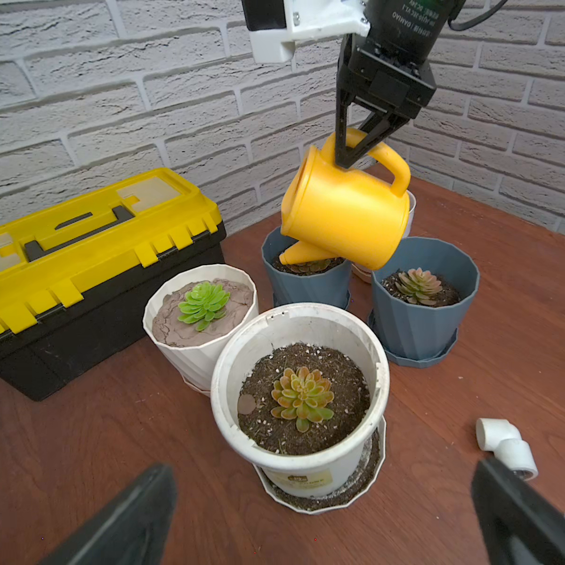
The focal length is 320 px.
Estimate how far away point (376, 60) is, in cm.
22.9
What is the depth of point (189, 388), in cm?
45.0
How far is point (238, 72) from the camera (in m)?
0.617
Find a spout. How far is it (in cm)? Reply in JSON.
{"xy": [294, 257], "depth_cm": 39.9}
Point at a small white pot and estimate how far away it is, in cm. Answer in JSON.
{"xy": [193, 359], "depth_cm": 36.3}
